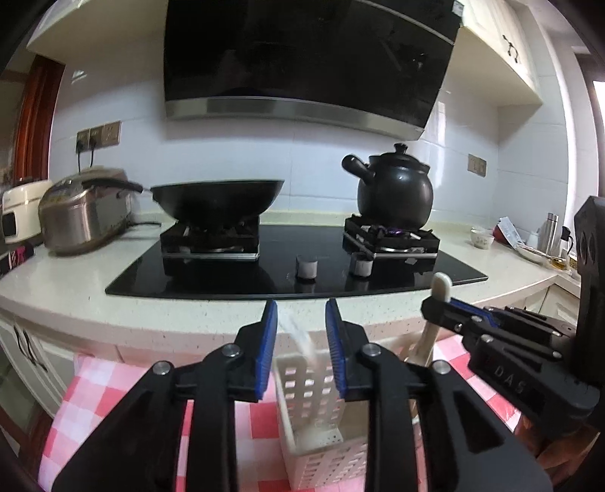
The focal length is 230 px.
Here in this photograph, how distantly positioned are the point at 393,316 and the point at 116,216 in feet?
2.375

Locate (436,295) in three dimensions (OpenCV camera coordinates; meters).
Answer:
(0.101, 0.034, 0.152)

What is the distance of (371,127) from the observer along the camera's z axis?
716 millimetres

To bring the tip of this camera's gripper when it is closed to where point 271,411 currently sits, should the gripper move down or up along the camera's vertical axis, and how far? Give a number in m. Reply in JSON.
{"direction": "down", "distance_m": 0.171}

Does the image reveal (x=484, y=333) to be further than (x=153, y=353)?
No

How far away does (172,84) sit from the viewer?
485 mm

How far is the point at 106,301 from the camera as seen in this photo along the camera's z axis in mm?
261

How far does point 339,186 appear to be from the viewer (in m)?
0.839

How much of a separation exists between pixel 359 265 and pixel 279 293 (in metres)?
0.146

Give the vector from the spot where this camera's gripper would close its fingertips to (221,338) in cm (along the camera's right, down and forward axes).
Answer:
(-9.5, 7.1, 12.1)

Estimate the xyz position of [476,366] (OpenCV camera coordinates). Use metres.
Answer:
(0.082, 0.055, 0.076)

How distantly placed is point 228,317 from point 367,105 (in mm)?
726

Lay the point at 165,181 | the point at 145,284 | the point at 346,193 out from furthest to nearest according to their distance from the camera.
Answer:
the point at 346,193 > the point at 165,181 > the point at 145,284

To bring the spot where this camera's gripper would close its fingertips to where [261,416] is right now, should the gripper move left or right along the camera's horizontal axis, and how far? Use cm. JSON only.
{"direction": "left", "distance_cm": 4.9}

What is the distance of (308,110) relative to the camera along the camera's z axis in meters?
0.647

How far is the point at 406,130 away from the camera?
0.719 m

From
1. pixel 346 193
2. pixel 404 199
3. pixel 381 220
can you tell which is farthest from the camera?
pixel 346 193

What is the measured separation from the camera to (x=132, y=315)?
0.248 metres

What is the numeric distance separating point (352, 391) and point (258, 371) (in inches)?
1.35

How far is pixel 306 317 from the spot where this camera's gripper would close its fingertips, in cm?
18.0

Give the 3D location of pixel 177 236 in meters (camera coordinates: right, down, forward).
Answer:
(-0.251, -0.025, 0.426)

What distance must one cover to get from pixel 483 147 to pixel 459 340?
1135 mm

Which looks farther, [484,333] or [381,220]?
[381,220]

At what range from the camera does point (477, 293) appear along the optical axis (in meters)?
0.370

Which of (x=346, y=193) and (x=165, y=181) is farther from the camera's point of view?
(x=346, y=193)

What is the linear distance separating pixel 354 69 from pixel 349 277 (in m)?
0.609

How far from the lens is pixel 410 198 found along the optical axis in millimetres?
501
